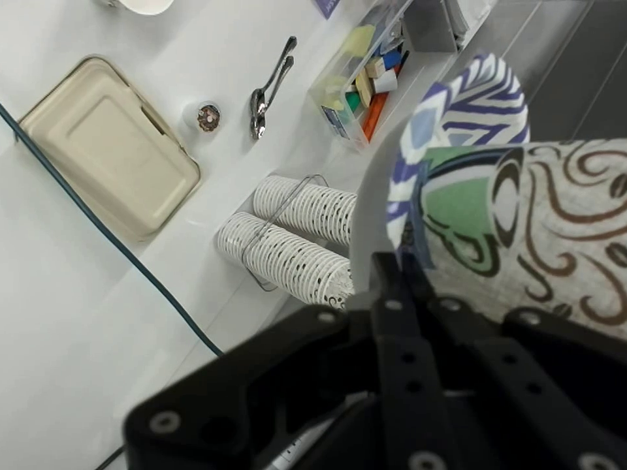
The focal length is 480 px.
[INFO] Euclidean distance point (x=283, y=345) to point (x=591, y=431) (m): 0.060
[INFO] point (x=591, y=431) camera range (m): 0.075
[INFO] point (x=191, y=307)–point (x=266, y=318) distance (m): 0.138
[INFO] measured depth of point (x=499, y=86) (m): 0.192
[INFO] line length point (x=27, y=207) to point (x=414, y=446) (m): 0.673
[INFO] distance from camera to point (x=283, y=345) (m): 0.108
[INFO] point (x=27, y=207) compared to point (x=191, y=307), nearer: point (x=27, y=207)
